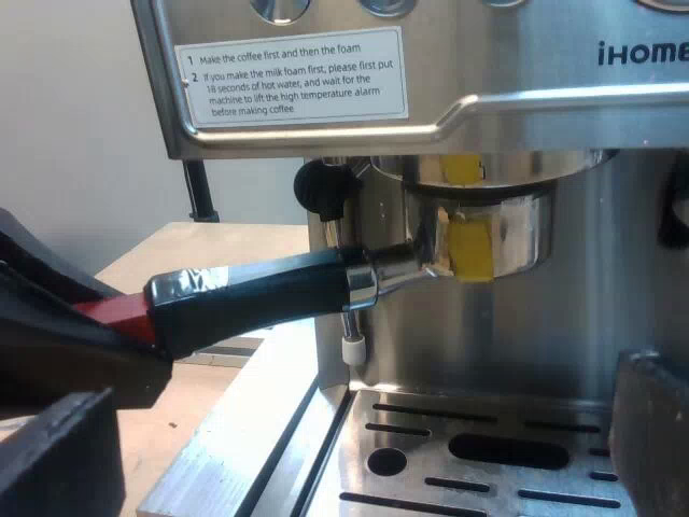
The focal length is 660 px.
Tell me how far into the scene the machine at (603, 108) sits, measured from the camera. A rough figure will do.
I'd say 174 mm.
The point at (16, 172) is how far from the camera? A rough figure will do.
1440 mm, roughly.
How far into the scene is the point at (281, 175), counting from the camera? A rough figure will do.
I'd say 1365 mm.
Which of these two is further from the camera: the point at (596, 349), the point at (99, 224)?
It would be the point at (99, 224).
